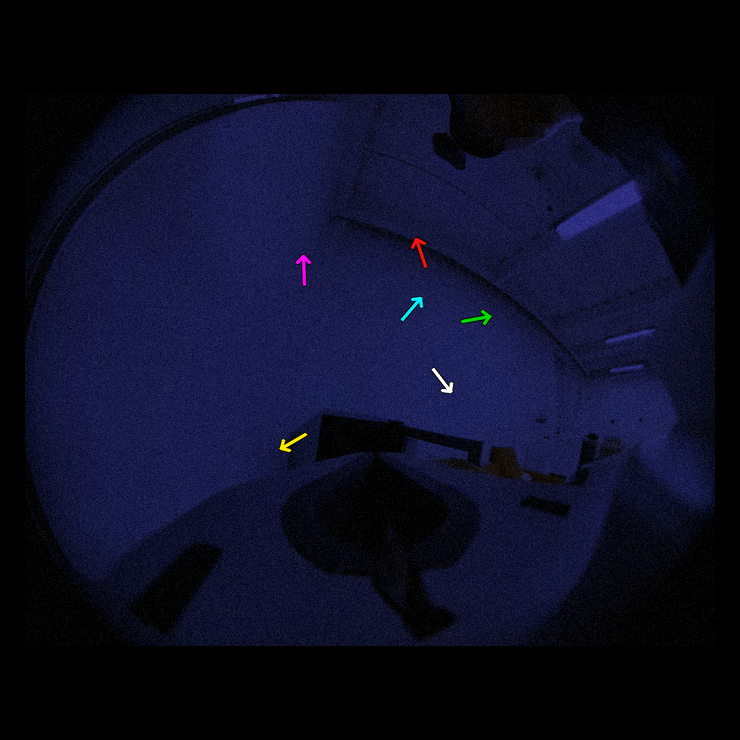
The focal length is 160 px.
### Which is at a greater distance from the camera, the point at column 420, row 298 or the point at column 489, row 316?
That's the point at column 489, row 316.

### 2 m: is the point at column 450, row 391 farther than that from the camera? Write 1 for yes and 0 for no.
0

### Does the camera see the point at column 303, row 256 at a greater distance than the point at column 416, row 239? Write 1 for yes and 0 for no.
0

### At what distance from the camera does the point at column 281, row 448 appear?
0.85 m, roughly.

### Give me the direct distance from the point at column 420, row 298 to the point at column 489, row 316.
roughly 0.98 m

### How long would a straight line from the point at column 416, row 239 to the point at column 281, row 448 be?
That's roughly 2.09 m.

